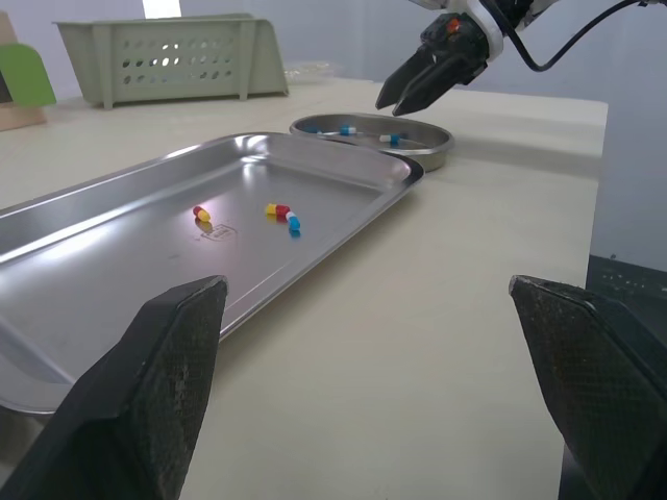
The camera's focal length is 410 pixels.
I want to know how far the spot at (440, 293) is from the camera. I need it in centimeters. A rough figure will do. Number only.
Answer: 22
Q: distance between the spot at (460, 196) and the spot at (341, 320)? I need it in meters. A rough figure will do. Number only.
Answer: 0.17
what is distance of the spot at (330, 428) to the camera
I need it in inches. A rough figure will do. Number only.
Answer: 6
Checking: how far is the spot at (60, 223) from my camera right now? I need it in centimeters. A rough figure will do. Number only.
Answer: 28
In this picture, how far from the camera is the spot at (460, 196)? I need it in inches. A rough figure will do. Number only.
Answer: 13
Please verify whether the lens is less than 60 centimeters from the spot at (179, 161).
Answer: Yes.
